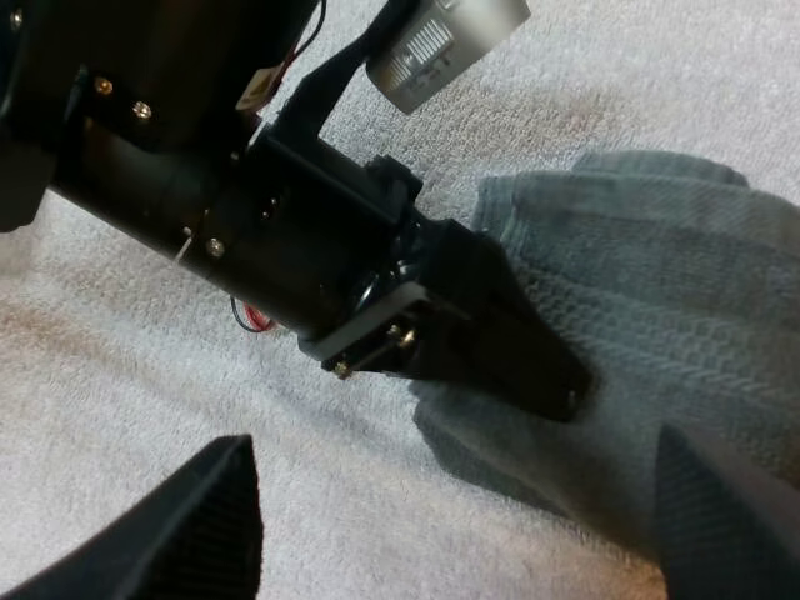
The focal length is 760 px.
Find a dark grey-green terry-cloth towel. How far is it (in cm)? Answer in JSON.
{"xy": [709, 343], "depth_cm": 27.8}
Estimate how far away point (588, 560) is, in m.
0.306
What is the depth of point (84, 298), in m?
0.423
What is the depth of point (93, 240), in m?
0.434
